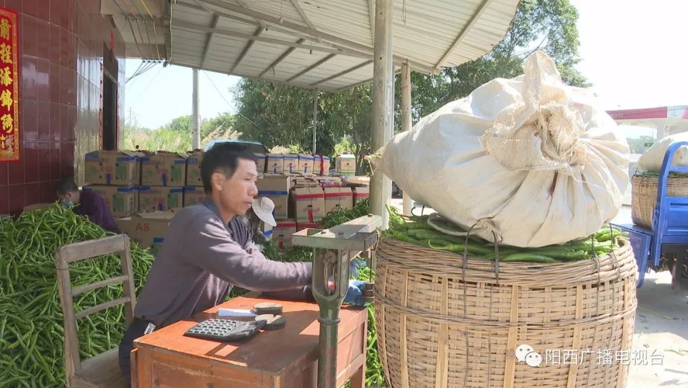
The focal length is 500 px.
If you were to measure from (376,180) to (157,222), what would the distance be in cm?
248

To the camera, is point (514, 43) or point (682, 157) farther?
point (514, 43)

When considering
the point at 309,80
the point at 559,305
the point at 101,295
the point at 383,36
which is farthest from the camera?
the point at 309,80

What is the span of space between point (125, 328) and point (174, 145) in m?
25.7

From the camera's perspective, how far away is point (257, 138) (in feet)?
88.8

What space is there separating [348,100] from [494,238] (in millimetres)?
19005

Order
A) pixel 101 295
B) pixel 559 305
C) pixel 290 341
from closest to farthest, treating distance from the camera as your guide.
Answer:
pixel 559 305
pixel 290 341
pixel 101 295

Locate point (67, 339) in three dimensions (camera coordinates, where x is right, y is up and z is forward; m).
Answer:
(-1.30, -0.69, 2.33)

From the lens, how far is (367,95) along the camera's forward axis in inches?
781

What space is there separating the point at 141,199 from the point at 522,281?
6262 millimetres

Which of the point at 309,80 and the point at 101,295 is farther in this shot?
the point at 309,80

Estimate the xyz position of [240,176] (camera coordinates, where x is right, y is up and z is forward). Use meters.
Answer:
(-0.48, 0.08, 2.32)

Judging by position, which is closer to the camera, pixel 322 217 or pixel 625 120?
pixel 322 217

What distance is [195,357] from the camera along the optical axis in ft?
5.32

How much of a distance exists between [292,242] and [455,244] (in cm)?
51

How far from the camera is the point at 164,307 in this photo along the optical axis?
2.20m

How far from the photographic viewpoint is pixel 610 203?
4.51ft

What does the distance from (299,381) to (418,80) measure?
17691 mm

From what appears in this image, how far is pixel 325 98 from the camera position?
20.6m

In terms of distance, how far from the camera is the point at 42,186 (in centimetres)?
501

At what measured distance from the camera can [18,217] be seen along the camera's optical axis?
4.31m

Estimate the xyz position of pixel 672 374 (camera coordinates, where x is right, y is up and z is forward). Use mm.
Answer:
(2731, -1497, 4121)

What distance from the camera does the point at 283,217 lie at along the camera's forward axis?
21.6 feet
